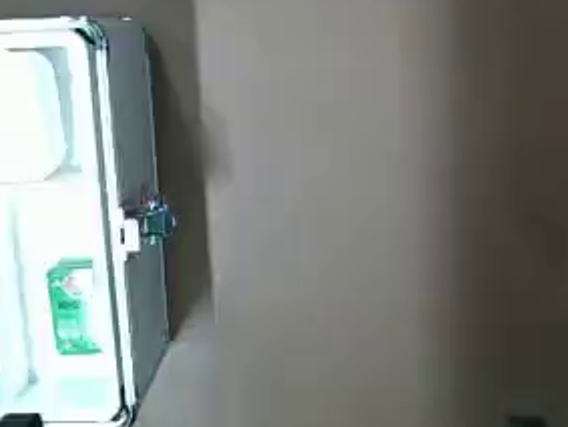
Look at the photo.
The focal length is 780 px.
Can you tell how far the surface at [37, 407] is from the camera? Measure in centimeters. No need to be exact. 51
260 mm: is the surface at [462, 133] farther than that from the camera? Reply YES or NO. YES
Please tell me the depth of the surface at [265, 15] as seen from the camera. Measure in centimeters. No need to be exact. 54
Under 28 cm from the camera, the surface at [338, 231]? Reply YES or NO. NO
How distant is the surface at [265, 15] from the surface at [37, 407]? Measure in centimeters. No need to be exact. 30
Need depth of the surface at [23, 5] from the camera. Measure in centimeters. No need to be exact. 55
